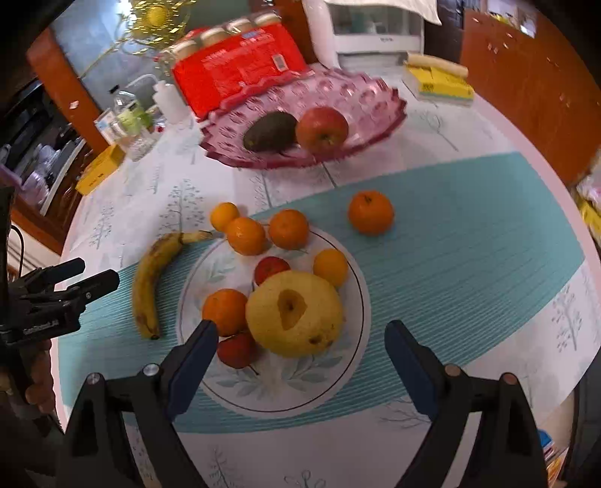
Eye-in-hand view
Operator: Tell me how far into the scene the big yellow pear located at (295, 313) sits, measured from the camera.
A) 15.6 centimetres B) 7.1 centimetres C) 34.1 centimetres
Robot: A
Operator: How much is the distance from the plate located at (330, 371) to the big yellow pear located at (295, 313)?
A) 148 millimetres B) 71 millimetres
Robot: B
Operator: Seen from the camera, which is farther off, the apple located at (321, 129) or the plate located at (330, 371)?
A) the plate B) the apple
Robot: B
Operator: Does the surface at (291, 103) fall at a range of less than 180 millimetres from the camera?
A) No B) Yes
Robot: A
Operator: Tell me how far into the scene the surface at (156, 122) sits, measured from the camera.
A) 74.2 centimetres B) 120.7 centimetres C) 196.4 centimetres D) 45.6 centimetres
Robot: D
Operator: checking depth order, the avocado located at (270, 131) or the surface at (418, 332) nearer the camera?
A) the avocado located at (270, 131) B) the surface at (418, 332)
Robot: B
